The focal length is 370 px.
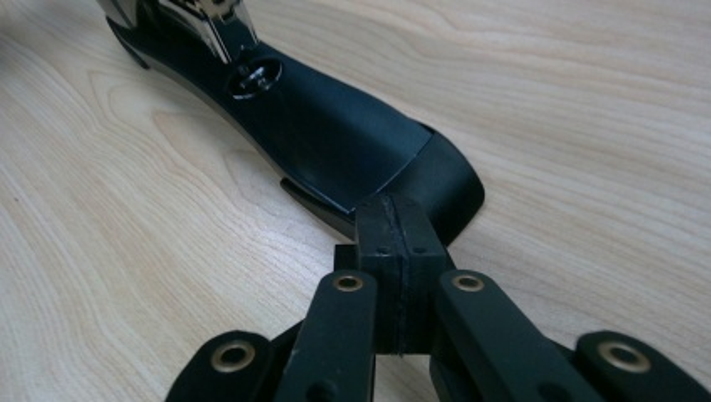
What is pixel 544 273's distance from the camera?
110 millimetres

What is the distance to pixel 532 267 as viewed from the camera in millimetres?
112

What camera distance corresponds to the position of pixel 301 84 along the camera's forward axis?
0.15 meters

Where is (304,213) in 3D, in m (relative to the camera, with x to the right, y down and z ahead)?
(-0.019, 0.005, 0.136)

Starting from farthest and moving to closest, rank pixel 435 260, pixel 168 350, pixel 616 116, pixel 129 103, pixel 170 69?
1. pixel 129 103
2. pixel 170 69
3. pixel 616 116
4. pixel 168 350
5. pixel 435 260

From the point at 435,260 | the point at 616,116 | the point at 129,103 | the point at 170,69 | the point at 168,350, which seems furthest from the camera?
the point at 129,103

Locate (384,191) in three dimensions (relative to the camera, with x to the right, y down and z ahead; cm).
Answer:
(0.9, -0.3, 11.5)

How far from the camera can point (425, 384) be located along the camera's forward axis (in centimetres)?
9.9

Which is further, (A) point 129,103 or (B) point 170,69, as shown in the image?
(A) point 129,103

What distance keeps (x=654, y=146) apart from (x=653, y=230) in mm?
35

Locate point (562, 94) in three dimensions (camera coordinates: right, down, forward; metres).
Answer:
(0.084, -0.043, 0.146)

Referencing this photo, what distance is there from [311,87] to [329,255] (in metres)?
0.07

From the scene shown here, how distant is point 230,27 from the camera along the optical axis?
137mm

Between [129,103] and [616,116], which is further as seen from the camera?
[129,103]

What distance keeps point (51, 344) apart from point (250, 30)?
0.440 ft

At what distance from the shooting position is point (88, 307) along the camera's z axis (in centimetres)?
12.9

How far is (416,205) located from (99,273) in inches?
4.84

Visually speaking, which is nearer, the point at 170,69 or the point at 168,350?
the point at 168,350

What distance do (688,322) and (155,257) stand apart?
169mm

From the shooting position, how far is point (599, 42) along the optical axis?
15.9cm

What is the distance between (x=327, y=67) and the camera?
180 mm

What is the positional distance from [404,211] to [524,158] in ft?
0.23

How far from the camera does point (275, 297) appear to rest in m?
0.12
